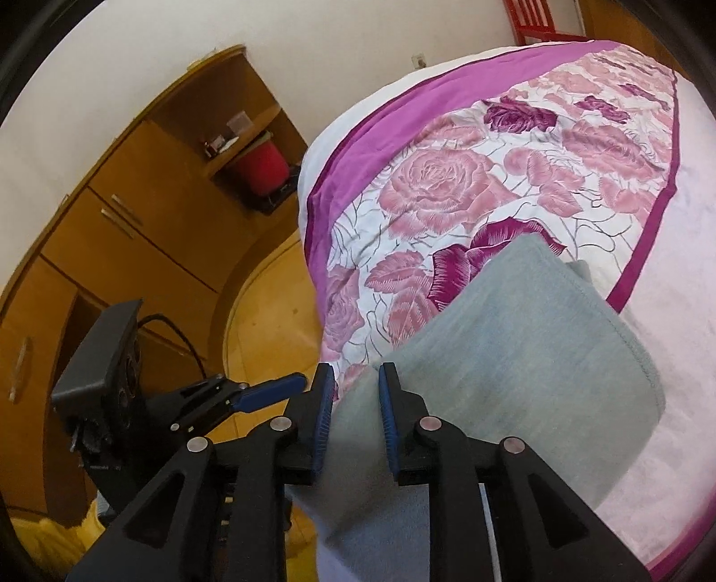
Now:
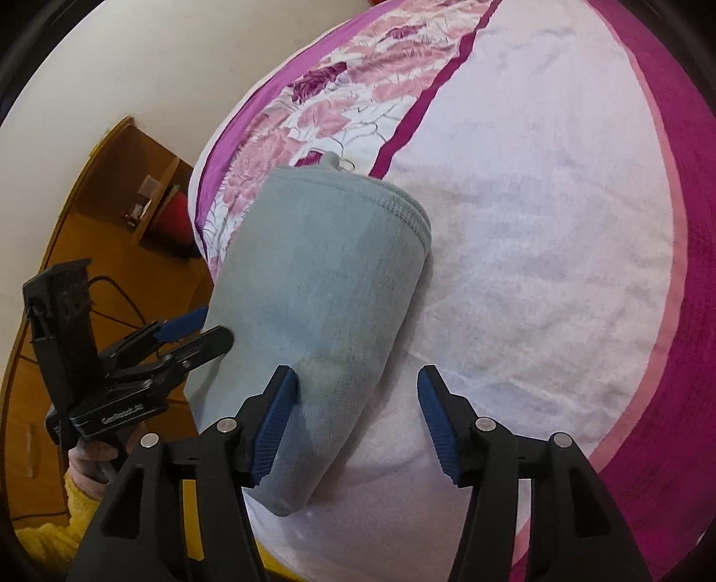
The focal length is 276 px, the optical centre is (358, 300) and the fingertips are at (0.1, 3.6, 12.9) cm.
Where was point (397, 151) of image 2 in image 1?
[630, 296]
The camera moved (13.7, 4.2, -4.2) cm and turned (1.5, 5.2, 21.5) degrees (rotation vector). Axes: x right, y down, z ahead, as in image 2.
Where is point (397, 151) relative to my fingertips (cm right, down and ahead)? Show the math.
Same point in image 1: (630, 296)
Lens distortion: too large to triangulate
Estimated depth ≈ 18.3 cm
Right of the camera ≈ 2.9 cm
Down from the camera ≈ -11.2 cm
Offset = (right, down, depth) − fingertips = (2.9, -11.2, 18.3) − (0.1, 3.6, 12.9) = (2.8, -14.8, 5.4) cm
Is that point where the fingertips would close? no
